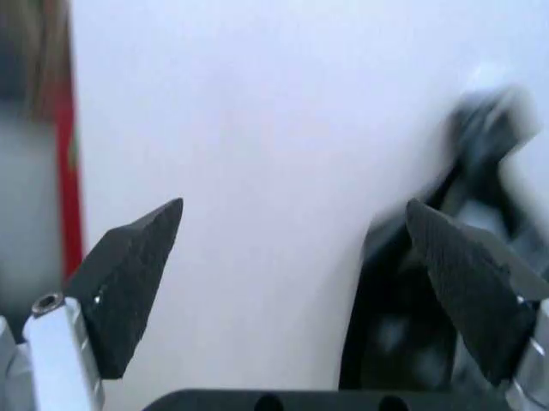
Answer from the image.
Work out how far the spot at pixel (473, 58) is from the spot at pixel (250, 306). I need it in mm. Approximately 437 millimeters
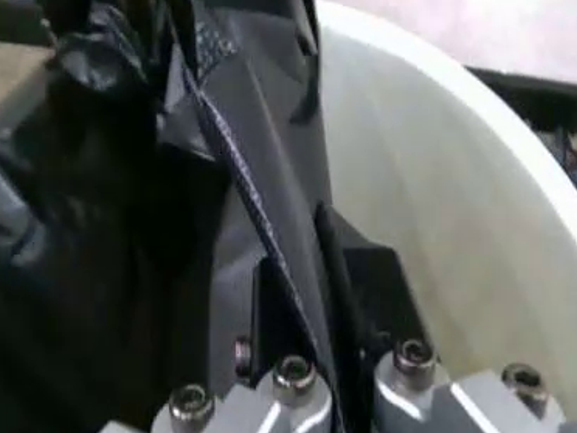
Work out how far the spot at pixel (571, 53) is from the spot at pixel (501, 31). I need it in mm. Approximately 72 millimeters
